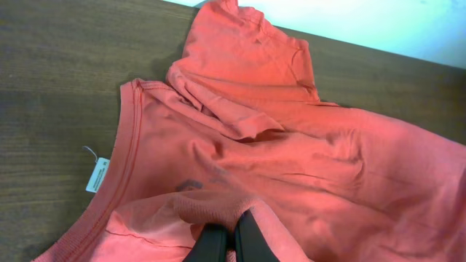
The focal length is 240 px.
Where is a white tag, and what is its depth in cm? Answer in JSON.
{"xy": [97, 177], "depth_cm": 22.0}
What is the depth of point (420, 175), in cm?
42.2
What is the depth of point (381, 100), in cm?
43.7
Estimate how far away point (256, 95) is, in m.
0.31
